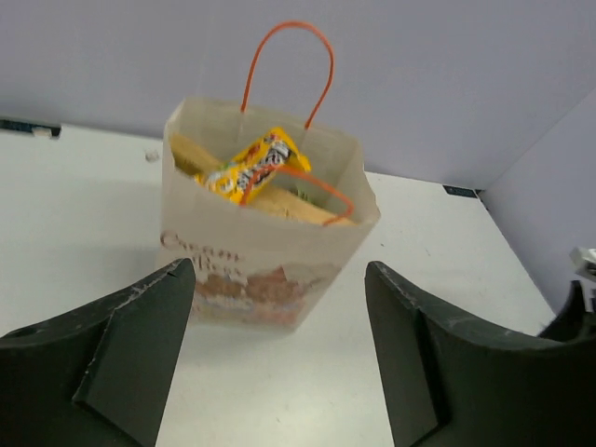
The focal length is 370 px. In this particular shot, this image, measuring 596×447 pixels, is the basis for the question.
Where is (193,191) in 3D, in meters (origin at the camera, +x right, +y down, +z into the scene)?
(-0.082, -0.030, 0.306)

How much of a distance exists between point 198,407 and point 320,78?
570mm

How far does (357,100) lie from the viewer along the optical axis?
2.370ft

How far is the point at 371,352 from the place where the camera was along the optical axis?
0.568 m

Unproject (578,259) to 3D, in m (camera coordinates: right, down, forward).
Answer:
(0.355, 0.040, 0.446)

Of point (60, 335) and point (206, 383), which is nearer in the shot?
point (60, 335)

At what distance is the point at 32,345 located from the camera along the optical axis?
0.062m

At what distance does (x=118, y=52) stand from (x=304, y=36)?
302 mm

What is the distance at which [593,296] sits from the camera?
1.508 ft

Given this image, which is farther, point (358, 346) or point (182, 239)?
point (358, 346)

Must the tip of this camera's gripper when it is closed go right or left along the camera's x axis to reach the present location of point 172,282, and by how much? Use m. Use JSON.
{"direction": "left", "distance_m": 0.035}

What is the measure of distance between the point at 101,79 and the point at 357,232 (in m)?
0.523

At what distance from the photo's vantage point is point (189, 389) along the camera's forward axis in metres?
0.448

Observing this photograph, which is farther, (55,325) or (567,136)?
(567,136)

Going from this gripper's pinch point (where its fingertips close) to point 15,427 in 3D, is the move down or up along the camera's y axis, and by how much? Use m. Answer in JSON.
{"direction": "down", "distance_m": 0.017}

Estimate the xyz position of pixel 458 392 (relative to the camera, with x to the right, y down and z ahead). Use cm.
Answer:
(3.1, 3.0, 6.6)

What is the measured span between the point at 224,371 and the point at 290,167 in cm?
28.3

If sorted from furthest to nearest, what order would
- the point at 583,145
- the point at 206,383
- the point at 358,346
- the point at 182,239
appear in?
the point at 583,145, the point at 358,346, the point at 206,383, the point at 182,239

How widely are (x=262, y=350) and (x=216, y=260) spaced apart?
20.0 cm

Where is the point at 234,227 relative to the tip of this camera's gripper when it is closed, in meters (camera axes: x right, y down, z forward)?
(-0.045, -0.016, 0.176)

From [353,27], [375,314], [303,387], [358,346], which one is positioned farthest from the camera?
[353,27]

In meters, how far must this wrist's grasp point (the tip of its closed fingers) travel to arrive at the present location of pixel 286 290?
0.269

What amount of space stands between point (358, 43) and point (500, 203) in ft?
2.049

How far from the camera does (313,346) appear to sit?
1.772 ft

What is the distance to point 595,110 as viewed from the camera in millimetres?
791

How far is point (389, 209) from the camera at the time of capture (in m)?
0.812

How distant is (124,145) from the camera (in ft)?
2.174
